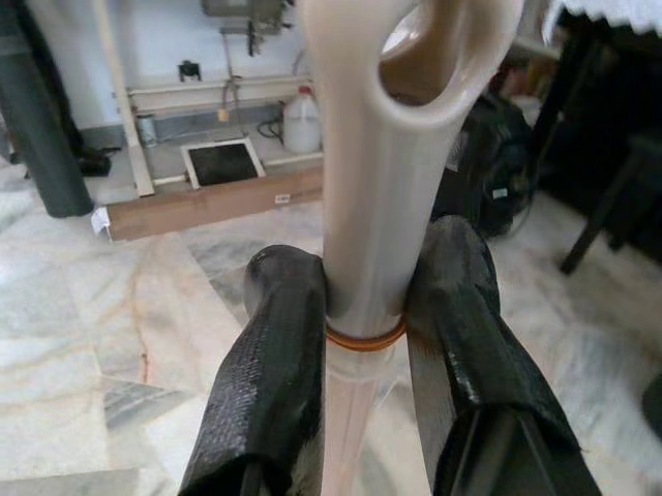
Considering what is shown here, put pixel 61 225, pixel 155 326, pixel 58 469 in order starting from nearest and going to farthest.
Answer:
pixel 58 469, pixel 155 326, pixel 61 225

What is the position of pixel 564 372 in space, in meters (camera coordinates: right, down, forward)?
(0.554, 0.309, 1.031)

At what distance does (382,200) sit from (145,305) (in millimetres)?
1129

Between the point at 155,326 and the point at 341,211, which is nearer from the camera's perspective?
the point at 341,211

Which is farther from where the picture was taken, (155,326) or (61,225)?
(61,225)

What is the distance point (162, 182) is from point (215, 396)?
1447 mm

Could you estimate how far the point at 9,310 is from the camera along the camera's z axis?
1.027m

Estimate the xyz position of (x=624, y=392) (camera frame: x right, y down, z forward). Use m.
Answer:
(0.681, 0.348, 1.006)

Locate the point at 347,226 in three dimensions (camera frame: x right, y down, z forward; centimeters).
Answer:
(0.2, -0.4, 7.9)

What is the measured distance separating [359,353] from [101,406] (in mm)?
962

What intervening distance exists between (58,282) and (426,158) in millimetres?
1283

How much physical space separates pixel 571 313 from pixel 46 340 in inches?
52.99

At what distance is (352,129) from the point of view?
0.065 m

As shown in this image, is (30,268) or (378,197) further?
(30,268)

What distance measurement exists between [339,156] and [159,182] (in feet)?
4.753

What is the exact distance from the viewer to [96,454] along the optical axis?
808 millimetres

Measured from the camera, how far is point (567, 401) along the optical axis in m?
0.973

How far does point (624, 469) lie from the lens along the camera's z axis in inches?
34.21

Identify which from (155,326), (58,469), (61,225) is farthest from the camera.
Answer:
(61,225)

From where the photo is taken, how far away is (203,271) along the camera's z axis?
1.180 metres

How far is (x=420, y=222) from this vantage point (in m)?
0.079

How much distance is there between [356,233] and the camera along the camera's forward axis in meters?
0.079

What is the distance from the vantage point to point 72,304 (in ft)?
3.474
